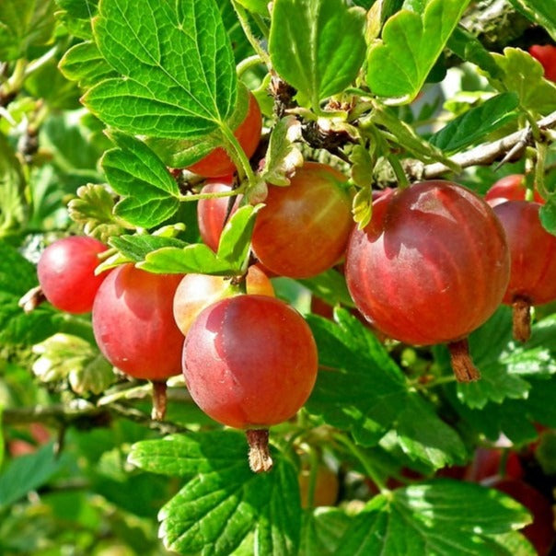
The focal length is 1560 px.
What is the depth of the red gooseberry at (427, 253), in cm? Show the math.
Edges: (427, 181), (427, 345)
Real size ≈ 2.2 cm
Apparent size = 345 - 181 = 164 px
Depth = focal length × real size / apparent size = 1560 × 2.2 / 164 = 20.9 cm
